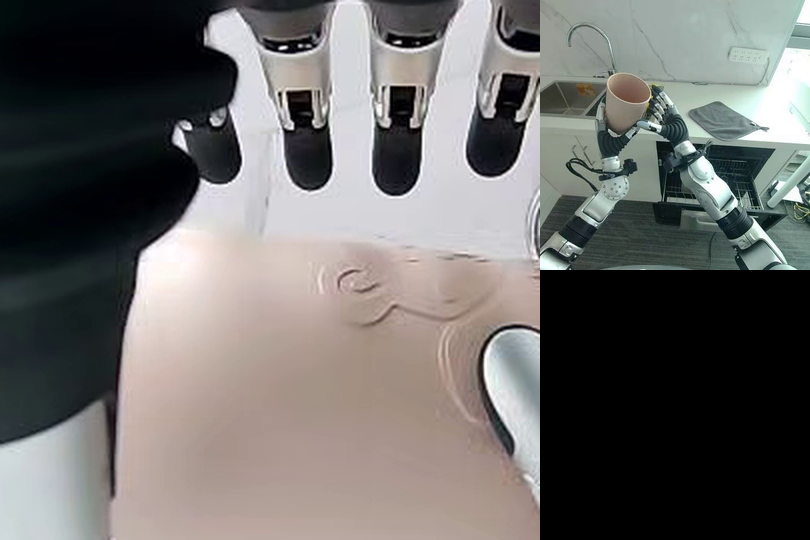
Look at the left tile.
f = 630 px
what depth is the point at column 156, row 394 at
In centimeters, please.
around 13.9 cm
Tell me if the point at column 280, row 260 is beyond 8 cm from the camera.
yes
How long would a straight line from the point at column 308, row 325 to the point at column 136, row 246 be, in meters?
around 0.081 m
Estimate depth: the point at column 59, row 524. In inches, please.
around 3.2 in
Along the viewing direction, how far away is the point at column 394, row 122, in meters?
around 0.167 m
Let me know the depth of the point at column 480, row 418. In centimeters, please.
around 13.2 cm
